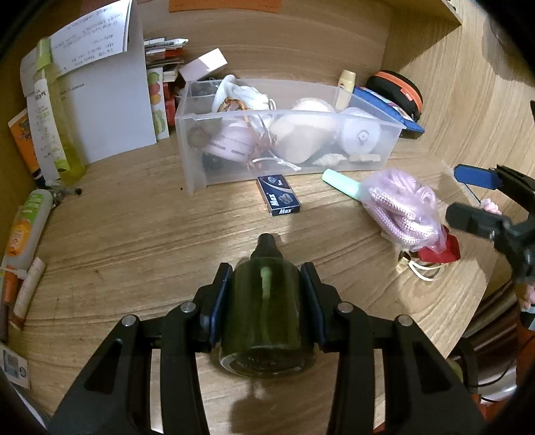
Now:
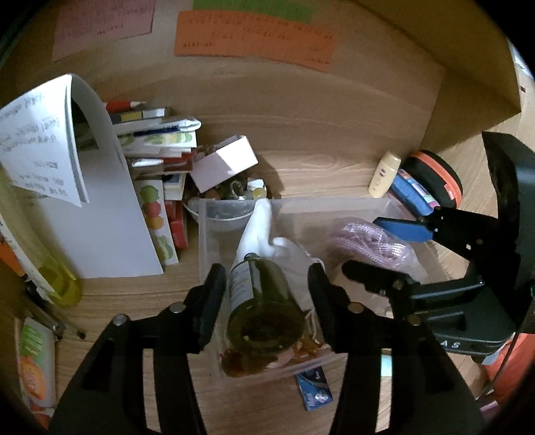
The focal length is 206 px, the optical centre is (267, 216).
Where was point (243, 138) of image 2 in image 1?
[217, 49]
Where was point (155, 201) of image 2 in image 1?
[157, 83]
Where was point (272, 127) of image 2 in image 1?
[241, 52]
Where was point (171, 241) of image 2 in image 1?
[164, 115]
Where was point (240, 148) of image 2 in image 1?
[215, 55]
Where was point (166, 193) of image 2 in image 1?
[164, 77]
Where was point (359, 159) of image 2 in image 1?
[320, 79]
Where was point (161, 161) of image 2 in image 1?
[164, 51]
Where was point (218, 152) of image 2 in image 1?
[200, 58]
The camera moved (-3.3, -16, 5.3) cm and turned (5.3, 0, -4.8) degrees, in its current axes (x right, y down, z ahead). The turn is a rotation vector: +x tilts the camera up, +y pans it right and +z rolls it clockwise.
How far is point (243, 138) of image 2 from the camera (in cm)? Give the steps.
Same point in image 1: (217, 49)
Lens distortion: too large to triangulate
Depth ≈ 20.3 cm
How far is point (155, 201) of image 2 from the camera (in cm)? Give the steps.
Same point in image 1: (157, 83)
Lens distortion: too large to triangulate
Depth ≈ 17.0 cm
